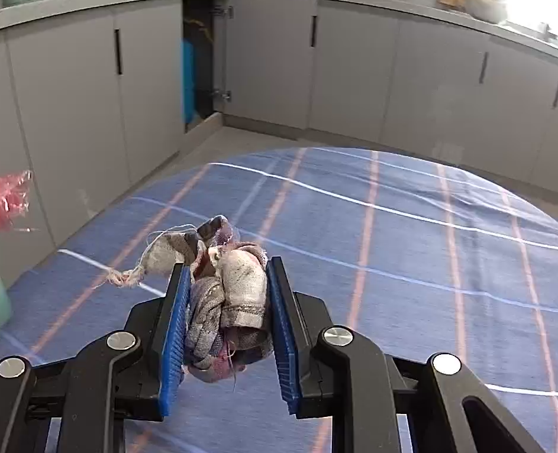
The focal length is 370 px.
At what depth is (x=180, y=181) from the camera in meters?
0.366

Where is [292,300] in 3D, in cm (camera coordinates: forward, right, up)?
(9.8, 0.4, -2.0)

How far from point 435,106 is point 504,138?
40.4 cm

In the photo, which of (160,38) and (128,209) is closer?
(128,209)

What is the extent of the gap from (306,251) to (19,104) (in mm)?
798

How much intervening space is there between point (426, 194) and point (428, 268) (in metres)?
0.119

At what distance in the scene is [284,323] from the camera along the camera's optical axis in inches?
3.57

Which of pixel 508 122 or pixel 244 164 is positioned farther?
pixel 508 122

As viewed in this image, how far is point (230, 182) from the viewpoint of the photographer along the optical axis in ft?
1.233

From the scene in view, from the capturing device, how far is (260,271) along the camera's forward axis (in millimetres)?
117

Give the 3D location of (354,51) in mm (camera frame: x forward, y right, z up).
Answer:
(1526, 371, 790)

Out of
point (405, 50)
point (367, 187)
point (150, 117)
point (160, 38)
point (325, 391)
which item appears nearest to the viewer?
point (325, 391)

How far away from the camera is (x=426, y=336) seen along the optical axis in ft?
0.831

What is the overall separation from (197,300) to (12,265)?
991 mm

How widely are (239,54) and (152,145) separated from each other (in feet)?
2.360

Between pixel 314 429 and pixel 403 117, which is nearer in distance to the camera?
pixel 314 429

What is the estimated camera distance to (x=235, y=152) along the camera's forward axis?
172.6cm

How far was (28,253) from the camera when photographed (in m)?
0.856

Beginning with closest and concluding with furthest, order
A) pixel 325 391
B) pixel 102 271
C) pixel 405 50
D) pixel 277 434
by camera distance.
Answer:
pixel 325 391
pixel 277 434
pixel 102 271
pixel 405 50

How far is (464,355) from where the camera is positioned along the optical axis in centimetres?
23.8

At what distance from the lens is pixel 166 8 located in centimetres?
110.2

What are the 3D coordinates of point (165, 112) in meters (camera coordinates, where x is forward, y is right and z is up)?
(1.341, -0.441, 0.449)

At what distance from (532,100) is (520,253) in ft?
5.042
